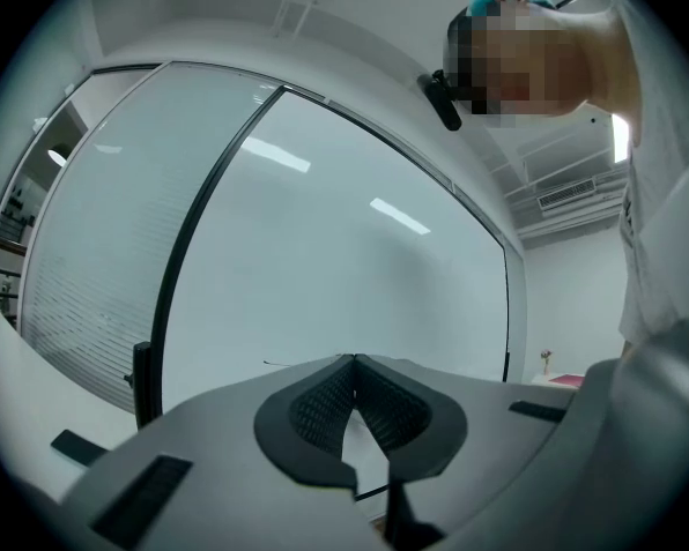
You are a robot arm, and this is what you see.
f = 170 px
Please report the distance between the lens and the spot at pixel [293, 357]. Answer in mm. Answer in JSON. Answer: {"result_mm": 231}
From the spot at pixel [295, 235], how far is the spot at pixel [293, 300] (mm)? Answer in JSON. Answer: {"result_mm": 98}
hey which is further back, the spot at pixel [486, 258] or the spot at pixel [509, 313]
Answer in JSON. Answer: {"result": "spot at pixel [509, 313]"}
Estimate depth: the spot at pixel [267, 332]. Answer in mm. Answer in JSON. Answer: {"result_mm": 221}
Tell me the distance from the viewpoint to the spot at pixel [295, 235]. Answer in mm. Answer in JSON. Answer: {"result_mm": 256}
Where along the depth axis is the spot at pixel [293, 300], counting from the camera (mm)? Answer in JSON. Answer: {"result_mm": 243}
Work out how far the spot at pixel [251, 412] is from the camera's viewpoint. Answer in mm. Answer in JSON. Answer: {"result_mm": 50}
